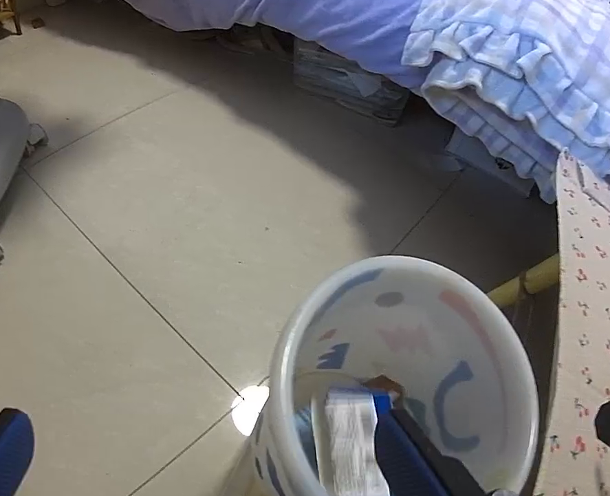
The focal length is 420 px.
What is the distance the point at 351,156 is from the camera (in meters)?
0.844

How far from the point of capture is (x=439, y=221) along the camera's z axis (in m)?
0.786

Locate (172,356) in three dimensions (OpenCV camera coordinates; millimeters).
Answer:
(-169, 140, 513)

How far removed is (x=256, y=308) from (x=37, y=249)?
35.7 centimetres

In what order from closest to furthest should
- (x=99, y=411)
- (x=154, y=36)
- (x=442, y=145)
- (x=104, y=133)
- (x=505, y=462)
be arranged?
1. (x=505, y=462)
2. (x=99, y=411)
3. (x=104, y=133)
4. (x=442, y=145)
5. (x=154, y=36)

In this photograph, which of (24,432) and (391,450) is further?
(391,450)

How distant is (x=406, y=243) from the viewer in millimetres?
729

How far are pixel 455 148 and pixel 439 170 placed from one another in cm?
9.3

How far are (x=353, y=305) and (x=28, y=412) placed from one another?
42.5cm

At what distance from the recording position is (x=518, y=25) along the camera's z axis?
1.397ft

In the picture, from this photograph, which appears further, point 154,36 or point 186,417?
point 154,36

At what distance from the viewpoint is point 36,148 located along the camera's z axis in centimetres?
70.1

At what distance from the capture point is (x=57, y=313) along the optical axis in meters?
0.509

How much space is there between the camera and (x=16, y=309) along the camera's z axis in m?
0.495

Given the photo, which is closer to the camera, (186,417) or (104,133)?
(186,417)

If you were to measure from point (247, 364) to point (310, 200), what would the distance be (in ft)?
1.060

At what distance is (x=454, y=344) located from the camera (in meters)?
0.311

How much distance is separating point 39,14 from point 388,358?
5.186 feet

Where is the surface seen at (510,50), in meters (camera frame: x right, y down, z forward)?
(0.262, -0.239, 0.431)

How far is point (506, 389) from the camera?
10.47 inches

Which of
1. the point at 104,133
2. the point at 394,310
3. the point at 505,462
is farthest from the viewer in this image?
the point at 104,133

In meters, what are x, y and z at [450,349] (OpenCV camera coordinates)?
(0.118, 0.076, 0.317)

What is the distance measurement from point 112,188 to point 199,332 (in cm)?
31.4
